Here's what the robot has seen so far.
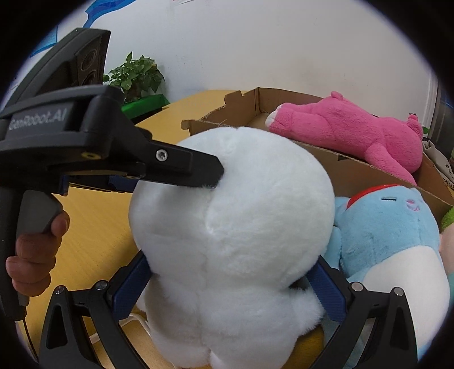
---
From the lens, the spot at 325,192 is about 88mm away.
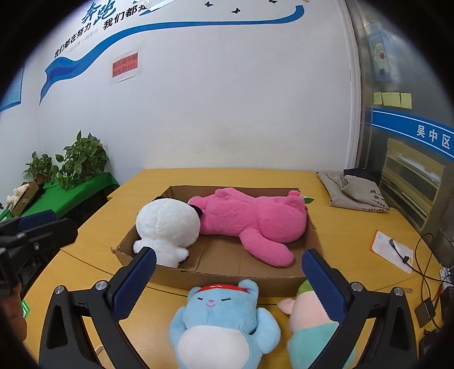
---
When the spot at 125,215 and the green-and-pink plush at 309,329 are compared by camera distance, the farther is the spot at 125,215.
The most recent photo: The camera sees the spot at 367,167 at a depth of 815mm.
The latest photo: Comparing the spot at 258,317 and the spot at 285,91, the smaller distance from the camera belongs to the spot at 258,317.
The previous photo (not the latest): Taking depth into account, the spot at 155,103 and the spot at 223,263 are 1218mm apart.
